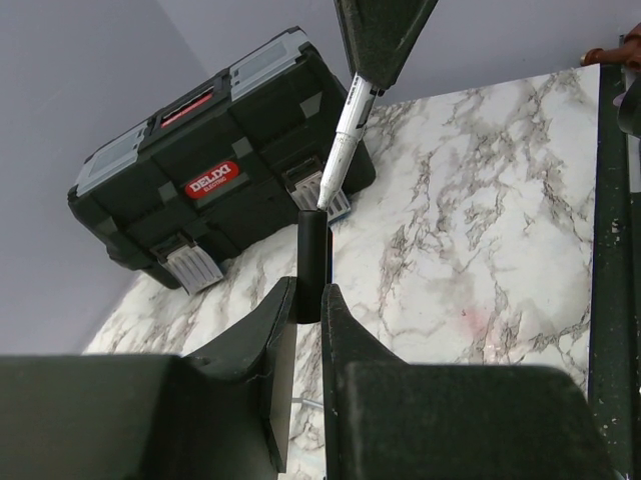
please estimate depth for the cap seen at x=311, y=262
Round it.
14 cm

